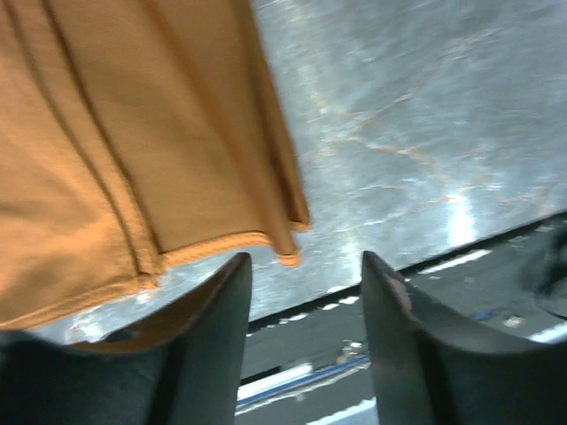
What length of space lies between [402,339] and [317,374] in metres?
0.21

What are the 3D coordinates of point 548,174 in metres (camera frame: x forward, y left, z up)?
(0.218, -0.160, 0.023)

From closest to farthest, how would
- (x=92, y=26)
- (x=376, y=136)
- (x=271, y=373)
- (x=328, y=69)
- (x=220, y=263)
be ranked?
(x=92, y=26) → (x=328, y=69) → (x=376, y=136) → (x=220, y=263) → (x=271, y=373)

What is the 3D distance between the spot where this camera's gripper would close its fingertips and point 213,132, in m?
0.07

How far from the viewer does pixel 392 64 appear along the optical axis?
167 mm

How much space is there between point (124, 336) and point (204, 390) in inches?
0.82

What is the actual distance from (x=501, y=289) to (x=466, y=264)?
1.82 inches

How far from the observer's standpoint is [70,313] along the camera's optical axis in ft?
0.63

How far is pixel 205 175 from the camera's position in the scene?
0.574ft

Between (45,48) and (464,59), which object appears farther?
(464,59)

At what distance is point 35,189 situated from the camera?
167 millimetres

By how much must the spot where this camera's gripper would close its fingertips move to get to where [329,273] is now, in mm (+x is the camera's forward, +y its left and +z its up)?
(75, -19, -17)

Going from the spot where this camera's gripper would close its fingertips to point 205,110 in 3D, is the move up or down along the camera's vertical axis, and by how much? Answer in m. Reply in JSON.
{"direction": "up", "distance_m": 0.061}

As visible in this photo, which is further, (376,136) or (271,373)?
(271,373)

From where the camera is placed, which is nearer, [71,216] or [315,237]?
[71,216]

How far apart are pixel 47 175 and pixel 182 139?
58 millimetres

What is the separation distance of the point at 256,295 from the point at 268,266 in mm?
22

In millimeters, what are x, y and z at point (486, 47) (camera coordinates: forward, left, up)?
(171, -95, 77)

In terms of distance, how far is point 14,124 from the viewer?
0.15 meters

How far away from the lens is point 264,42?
15.4cm

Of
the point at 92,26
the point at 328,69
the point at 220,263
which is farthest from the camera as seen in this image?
the point at 220,263

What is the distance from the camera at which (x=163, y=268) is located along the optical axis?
0.651ft

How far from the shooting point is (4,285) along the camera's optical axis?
186 mm

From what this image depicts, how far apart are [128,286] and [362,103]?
14.2 cm

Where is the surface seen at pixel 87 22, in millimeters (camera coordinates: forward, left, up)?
(139, 69, 67)

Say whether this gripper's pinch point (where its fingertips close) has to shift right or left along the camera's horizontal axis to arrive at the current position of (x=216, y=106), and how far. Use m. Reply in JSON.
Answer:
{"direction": "left", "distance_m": 0.036}

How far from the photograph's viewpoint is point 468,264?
242 millimetres
